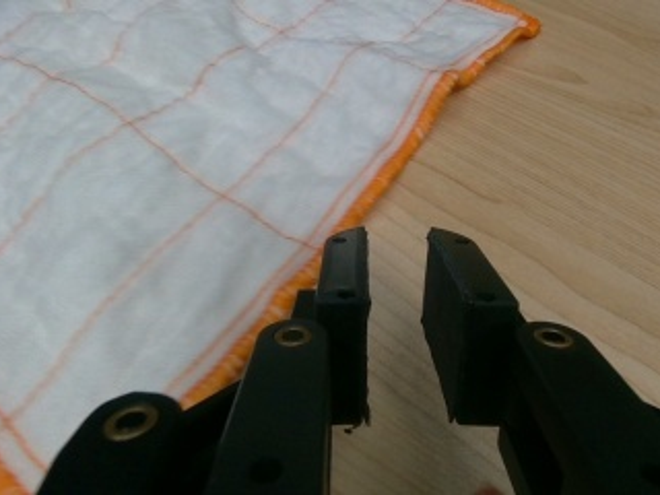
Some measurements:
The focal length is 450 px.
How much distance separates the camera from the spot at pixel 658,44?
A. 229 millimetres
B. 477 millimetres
A
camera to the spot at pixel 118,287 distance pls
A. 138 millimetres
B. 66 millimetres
A
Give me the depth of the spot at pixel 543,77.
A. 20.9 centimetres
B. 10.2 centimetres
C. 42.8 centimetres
A
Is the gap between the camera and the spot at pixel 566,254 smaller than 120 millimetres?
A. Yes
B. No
B
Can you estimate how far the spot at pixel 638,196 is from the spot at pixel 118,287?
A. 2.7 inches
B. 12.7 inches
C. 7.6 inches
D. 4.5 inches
C
